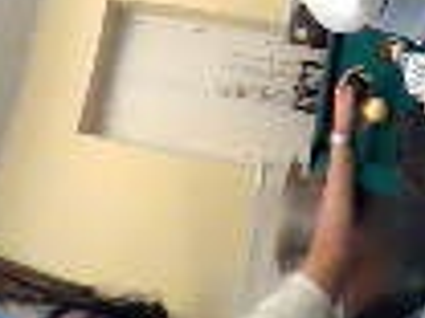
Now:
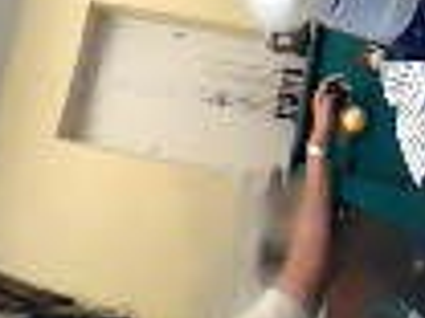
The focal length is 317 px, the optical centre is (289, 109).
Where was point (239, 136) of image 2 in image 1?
[259, 128]
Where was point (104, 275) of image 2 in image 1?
[129, 265]
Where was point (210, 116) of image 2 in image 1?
[230, 108]
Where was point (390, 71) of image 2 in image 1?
[410, 63]
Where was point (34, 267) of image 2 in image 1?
[58, 259]
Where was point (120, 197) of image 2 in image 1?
[142, 191]
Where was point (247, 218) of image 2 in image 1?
[270, 208]
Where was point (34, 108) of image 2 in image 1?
[55, 105]
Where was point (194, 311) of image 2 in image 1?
[220, 298]
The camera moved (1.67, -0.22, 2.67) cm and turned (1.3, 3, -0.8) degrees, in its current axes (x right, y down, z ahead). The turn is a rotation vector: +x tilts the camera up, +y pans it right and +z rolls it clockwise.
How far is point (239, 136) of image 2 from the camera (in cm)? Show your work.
In image 1: (259, 128)
Lens distortion: small
Without the rotation = (259, 128) rotated by (-1.3, -3, 0.8) degrees = (242, 135)
Parallax in x = 242 - 239 = 3 px, too small to triangulate
Depth by eye ≈ 321.5 cm
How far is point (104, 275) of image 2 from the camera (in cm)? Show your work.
In image 1: (129, 265)
Lens distortion: too large to triangulate
Depth by eye ≈ 219.7 cm
